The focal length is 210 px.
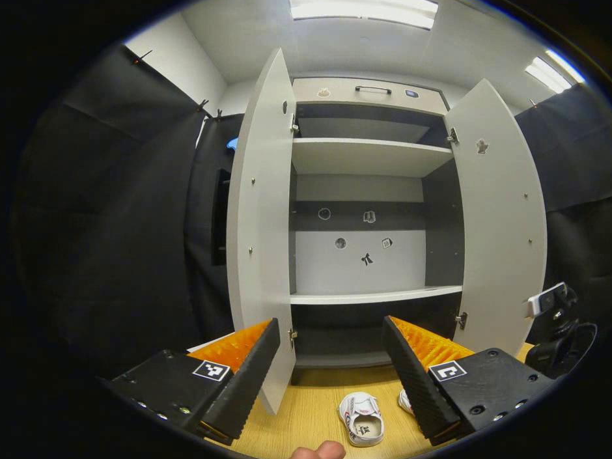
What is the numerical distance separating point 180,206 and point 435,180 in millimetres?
1065

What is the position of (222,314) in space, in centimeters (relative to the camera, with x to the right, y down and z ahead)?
(-41.8, 45.7, 87.0)

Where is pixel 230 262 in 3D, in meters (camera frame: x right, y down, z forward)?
(-0.084, 0.040, 0.216)

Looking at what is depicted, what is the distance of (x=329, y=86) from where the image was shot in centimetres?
50.5

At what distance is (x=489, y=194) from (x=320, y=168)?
531 mm

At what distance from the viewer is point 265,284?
0.300 m

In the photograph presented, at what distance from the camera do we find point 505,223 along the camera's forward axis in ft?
0.865

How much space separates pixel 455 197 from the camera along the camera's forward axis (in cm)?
46.0

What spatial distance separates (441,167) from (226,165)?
39.36 inches

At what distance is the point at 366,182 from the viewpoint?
0.711 meters

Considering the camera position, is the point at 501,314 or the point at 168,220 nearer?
the point at 501,314

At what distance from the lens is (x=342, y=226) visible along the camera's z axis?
2.333 feet

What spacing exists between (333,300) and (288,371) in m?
0.207

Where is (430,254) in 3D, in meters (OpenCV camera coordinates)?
(0.427, 0.099, 0.620)

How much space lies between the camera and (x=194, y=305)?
850mm

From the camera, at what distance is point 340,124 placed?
621 mm

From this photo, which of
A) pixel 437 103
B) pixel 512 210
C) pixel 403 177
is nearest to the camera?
pixel 512 210

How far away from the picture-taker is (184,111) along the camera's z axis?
2.590ft

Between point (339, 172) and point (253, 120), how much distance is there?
51.3cm

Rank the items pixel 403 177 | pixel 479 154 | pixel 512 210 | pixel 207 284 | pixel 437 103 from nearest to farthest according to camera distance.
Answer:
pixel 512 210, pixel 479 154, pixel 437 103, pixel 403 177, pixel 207 284

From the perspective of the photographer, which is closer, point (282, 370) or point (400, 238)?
point (282, 370)

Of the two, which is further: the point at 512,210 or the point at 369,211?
the point at 369,211

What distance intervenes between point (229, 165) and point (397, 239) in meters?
0.921
